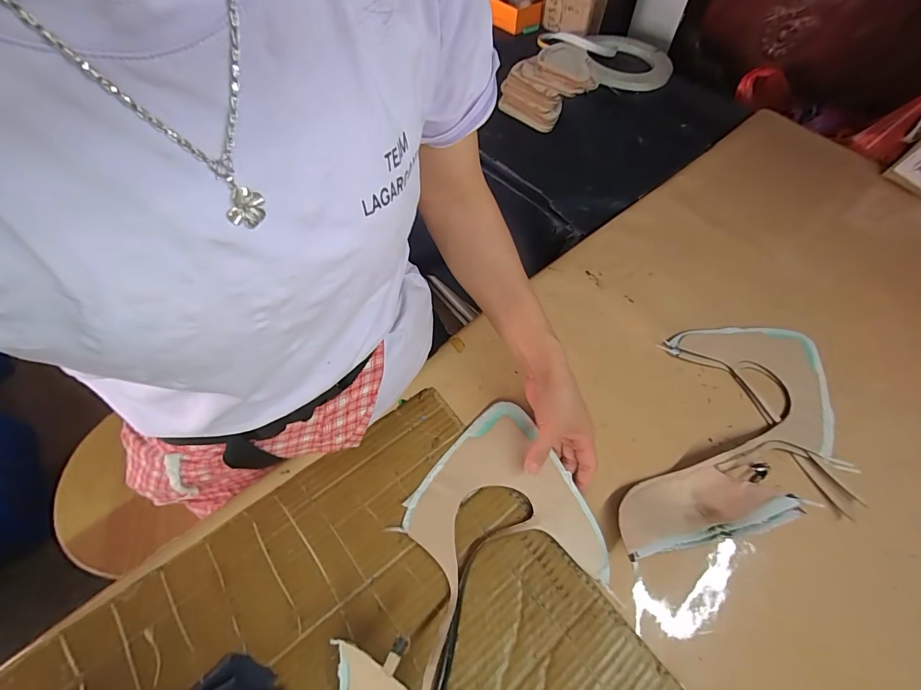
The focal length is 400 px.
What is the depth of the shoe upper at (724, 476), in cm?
46.3
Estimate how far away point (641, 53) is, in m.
0.933
